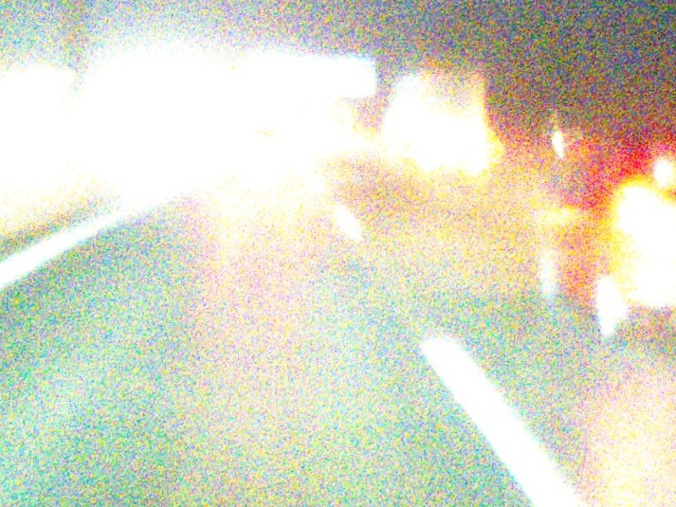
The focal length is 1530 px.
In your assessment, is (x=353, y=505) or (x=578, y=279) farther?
(x=578, y=279)

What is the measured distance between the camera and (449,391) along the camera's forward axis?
29.5 ft

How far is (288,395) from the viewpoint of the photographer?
8811 millimetres

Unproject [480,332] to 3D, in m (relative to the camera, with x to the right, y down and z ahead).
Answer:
(1.06, 0.55, 11.57)

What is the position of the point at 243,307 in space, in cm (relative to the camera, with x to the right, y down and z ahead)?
(-79, 43, 1290)

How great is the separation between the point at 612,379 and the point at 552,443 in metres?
2.25

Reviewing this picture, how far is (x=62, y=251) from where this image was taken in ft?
62.4

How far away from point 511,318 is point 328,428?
468 centimetres

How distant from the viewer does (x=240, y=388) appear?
9.22 m

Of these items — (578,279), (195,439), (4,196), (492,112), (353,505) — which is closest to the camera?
(353,505)

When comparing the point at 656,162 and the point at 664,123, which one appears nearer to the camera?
the point at 664,123

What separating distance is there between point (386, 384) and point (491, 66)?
54724 millimetres

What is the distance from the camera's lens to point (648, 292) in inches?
395

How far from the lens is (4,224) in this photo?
21159 mm

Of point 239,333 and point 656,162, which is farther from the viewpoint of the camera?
point 239,333

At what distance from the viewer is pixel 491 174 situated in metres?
63.6

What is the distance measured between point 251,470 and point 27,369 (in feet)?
10.2

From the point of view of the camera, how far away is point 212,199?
34.2 meters

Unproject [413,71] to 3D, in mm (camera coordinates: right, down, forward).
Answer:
(3133, -7177, 62991)

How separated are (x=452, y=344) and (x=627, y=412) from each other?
7.39 feet

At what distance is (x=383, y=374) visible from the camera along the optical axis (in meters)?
9.68

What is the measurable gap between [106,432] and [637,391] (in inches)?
131

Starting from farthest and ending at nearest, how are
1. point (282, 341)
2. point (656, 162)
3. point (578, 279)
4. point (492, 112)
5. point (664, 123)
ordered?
point (492, 112), point (578, 279), point (282, 341), point (656, 162), point (664, 123)
